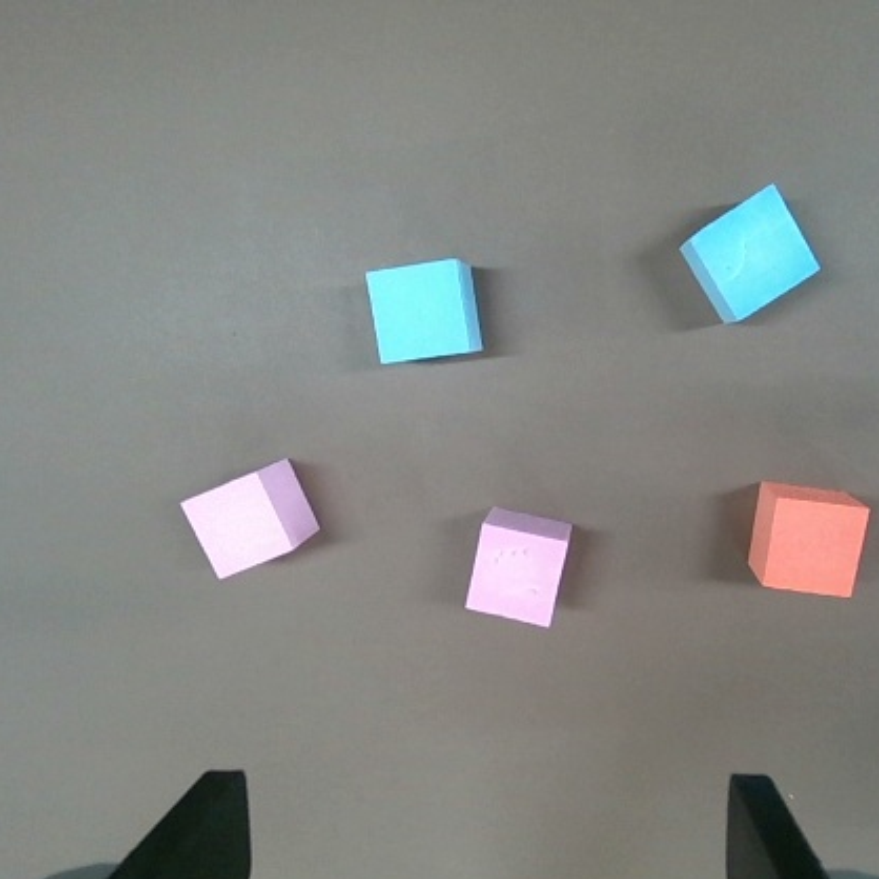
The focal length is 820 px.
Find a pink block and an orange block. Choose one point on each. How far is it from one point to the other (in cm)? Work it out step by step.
Pink block: at (249, 520), depth ≈ 56.2 cm
Orange block: at (810, 530), depth ≈ 53.4 cm
Offset across the image ≈ 37.8 cm
Depth offset = 56.2 − 53.4 = 2.8 cm
Distance = √(offset across the image² + depth offset²) = √(37.8² + 2.8²) = 37.9 cm
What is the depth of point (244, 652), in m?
0.650
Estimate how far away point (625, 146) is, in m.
0.549
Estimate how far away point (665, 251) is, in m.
0.562
